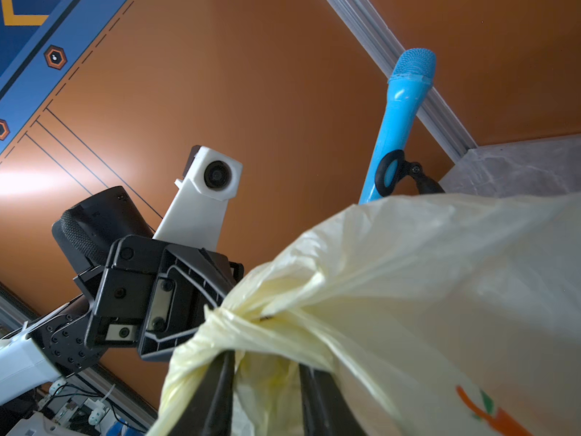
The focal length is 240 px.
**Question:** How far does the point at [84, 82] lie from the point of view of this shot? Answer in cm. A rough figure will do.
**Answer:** That's 50 cm.

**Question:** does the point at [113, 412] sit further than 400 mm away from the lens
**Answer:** Yes

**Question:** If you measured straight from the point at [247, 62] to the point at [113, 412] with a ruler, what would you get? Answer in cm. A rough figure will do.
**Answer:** My estimate is 87 cm.

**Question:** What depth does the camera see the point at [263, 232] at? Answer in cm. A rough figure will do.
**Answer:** The point at [263, 232] sits about 59 cm away.

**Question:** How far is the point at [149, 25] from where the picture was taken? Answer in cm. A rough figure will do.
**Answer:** I'd estimate 50 cm.

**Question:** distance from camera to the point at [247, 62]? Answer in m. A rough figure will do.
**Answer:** The camera is 0.54 m from the point at [247, 62].

